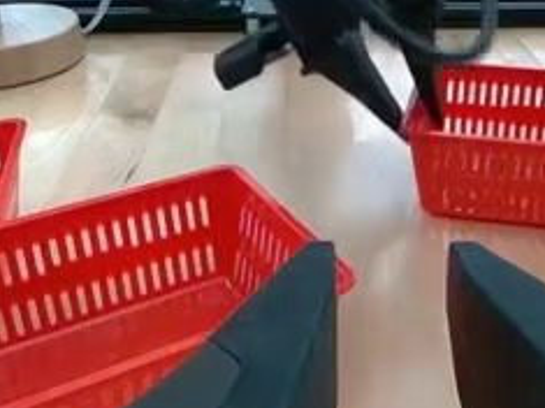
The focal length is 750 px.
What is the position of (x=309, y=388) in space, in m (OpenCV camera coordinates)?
(0.004, 0.017, 0.071)

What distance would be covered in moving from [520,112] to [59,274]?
30.2cm

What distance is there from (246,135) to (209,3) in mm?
268

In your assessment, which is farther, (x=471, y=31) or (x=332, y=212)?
(x=471, y=31)

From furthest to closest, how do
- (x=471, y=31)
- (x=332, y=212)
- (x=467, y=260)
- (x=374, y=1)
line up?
1. (x=471, y=31)
2. (x=332, y=212)
3. (x=374, y=1)
4. (x=467, y=260)

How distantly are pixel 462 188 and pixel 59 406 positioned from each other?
25.8cm

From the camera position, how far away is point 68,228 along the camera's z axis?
13.51 inches

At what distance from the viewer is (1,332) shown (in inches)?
13.71

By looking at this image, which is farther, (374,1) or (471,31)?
(471,31)

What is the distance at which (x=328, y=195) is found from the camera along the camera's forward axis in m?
0.462

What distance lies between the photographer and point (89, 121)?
0.568 metres

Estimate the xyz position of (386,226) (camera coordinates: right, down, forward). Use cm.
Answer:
(6.6, 1.2, 43.1)

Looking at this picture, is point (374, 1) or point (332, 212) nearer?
point (374, 1)

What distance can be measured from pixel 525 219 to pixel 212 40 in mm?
397

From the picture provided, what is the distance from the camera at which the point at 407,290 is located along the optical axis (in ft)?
1.238

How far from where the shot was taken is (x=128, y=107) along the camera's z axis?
1.927 ft

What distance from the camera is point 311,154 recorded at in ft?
1.679

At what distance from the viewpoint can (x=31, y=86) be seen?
632mm

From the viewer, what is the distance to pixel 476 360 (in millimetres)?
90

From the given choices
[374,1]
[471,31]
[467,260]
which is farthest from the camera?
[471,31]

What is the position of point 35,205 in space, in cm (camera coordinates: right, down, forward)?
(-14.1, 0.0, 46.3)

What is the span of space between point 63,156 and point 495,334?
469 mm

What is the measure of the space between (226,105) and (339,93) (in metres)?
0.091
